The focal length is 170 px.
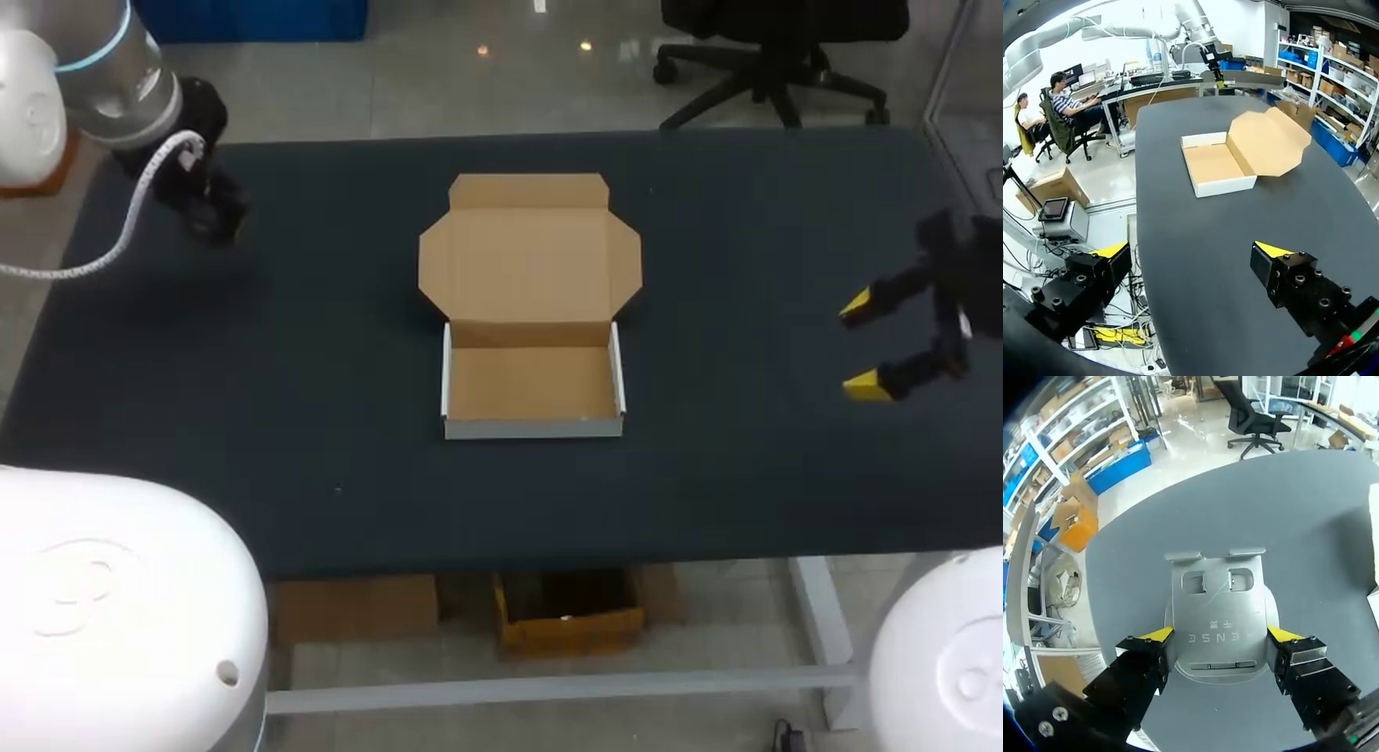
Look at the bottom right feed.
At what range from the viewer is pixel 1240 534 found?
0.908ft

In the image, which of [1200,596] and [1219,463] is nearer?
[1200,596]

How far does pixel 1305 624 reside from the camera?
0.20 metres

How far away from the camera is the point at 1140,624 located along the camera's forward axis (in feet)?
0.86

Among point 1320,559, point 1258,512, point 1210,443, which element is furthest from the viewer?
point 1210,443

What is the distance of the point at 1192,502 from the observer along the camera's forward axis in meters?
0.33

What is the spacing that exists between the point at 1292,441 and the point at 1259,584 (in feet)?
8.09

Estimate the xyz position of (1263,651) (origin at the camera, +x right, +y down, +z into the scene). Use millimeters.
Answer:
(46, 59, 91)

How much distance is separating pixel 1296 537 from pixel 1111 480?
2.13 meters

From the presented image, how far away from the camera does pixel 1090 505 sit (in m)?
1.52

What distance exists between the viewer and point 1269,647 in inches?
3.46

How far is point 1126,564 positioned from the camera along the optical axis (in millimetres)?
311

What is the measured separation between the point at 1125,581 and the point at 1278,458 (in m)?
0.48

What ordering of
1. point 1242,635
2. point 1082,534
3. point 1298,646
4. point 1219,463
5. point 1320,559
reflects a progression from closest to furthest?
point 1298,646 → point 1242,635 → point 1320,559 → point 1082,534 → point 1219,463

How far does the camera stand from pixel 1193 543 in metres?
0.29

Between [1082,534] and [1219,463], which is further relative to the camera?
[1219,463]

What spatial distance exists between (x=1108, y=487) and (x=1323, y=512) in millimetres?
2195

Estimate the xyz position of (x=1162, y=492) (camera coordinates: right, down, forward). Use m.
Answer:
(-0.073, -0.169, 0.364)

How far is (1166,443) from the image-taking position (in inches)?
75.23

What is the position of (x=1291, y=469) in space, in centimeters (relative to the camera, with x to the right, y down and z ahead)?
(24.1, -24.9, 31.5)

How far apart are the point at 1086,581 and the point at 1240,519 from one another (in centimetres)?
35.9

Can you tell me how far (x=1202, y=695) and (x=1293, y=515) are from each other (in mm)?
357
